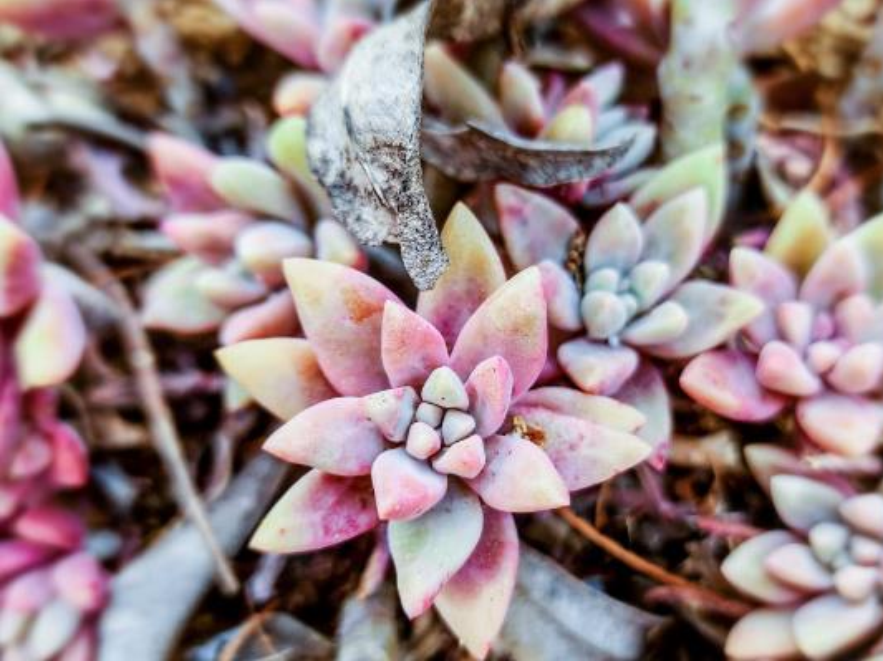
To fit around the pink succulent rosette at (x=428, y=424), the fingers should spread 0.069 metres.
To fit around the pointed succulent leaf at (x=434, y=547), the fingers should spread 0.015 metres.
